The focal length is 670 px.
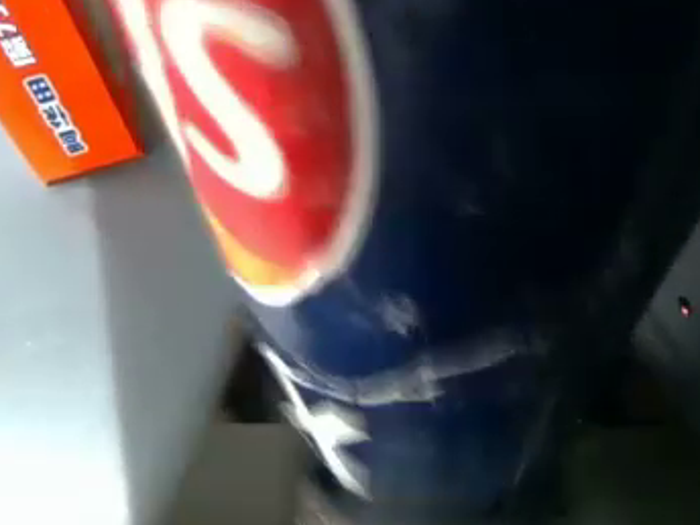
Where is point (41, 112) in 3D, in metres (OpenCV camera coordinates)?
(-0.112, -0.055, 0.247)

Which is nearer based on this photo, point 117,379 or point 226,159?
point 226,159

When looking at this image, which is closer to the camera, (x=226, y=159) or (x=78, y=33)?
(x=226, y=159)

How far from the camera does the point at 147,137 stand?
0.974ft

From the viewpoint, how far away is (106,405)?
0.753 ft

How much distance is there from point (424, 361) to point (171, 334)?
0.19m

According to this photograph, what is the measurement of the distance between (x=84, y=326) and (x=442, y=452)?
0.20m

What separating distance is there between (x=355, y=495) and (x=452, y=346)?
0.04m

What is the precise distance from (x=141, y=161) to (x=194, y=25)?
0.858ft

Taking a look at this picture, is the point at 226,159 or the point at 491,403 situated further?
the point at 491,403

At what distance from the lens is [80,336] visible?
246mm

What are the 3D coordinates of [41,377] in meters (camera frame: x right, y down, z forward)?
(-0.107, 0.040, 0.238)

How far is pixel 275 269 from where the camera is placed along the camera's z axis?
0.06 m

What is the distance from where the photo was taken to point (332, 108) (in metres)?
0.05

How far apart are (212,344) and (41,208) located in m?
0.10

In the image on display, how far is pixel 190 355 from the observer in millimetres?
238

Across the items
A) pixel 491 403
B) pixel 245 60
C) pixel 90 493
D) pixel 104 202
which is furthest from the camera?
pixel 104 202

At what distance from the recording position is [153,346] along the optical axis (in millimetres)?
241

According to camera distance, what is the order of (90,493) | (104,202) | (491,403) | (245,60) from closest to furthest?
(245,60) → (491,403) → (90,493) → (104,202)

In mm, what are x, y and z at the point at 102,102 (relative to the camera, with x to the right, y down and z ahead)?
(-91, -59, 250)

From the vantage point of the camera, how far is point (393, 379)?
71 mm

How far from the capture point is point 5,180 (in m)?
0.29

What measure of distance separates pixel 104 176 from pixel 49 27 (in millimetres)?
80
